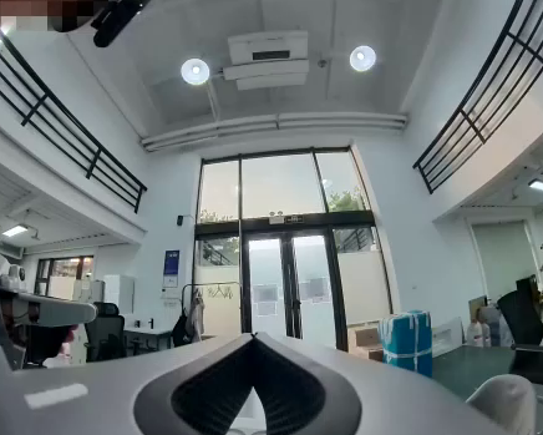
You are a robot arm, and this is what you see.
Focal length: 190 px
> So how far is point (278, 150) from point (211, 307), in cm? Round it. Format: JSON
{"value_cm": 346}
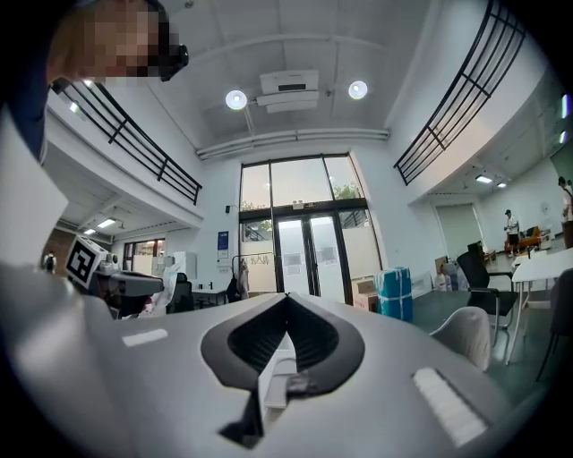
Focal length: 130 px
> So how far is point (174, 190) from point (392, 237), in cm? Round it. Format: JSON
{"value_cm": 527}
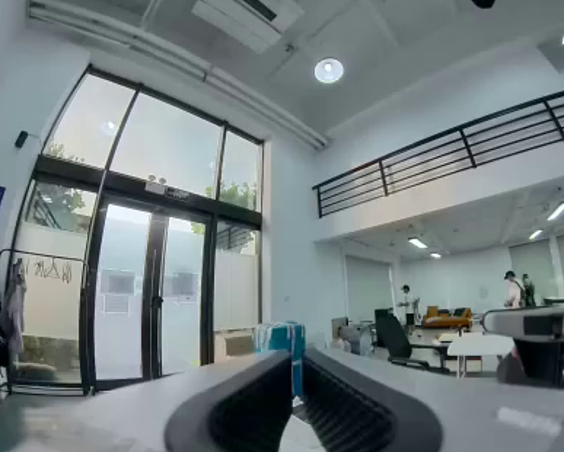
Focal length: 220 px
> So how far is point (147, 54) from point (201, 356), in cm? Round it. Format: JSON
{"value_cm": 447}
